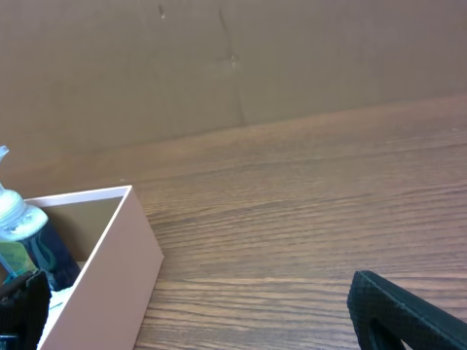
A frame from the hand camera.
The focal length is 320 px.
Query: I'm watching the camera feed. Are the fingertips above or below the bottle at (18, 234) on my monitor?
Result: below
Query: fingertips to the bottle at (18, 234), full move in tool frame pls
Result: 17.3 centimeters left, 11.0 centimeters down, 18.1 centimeters forward
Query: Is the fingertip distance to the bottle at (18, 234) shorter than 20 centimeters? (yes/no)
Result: no
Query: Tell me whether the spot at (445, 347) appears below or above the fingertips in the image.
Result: below
